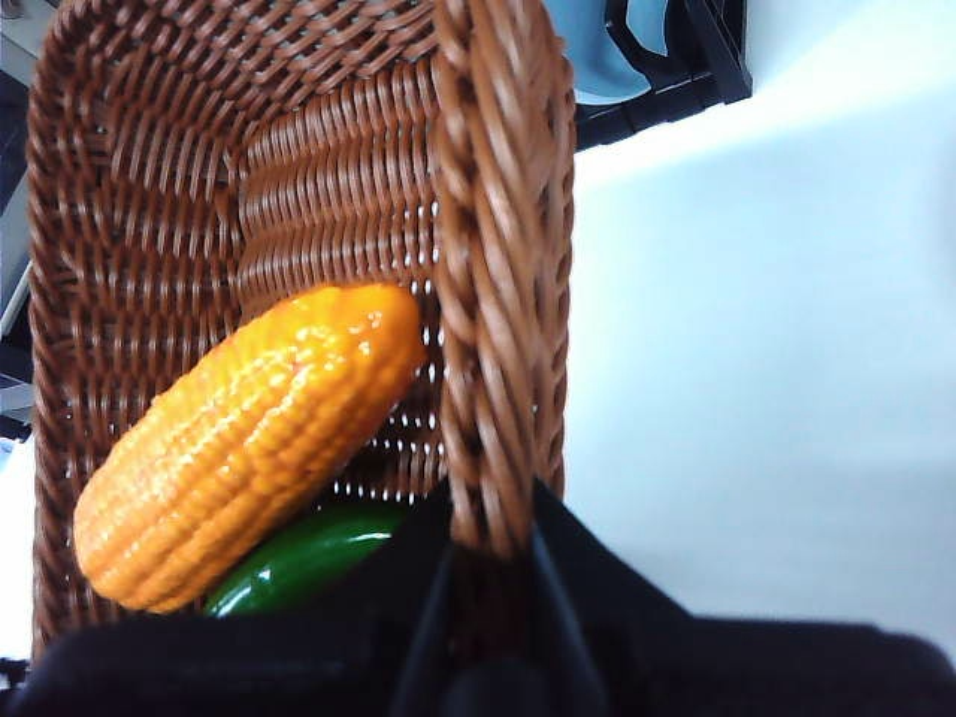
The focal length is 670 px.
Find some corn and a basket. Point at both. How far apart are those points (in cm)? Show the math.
Corn: pixel (247, 439), depth ≈ 15.3 cm
Basket: pixel (181, 196), depth ≈ 23.9 cm
Gap in the image plane ≈ 9.3 cm
Depth gap = 23.9 − 15.3 = 8.6 cm
Distance = √(gap in the image plane² + depth gap²) = √(9.3² + 8.6²) = 12.7 cm
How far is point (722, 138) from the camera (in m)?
0.41
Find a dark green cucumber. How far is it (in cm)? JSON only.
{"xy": [300, 557], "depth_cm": 16.0}
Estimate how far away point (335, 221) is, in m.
0.21
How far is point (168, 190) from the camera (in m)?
0.24
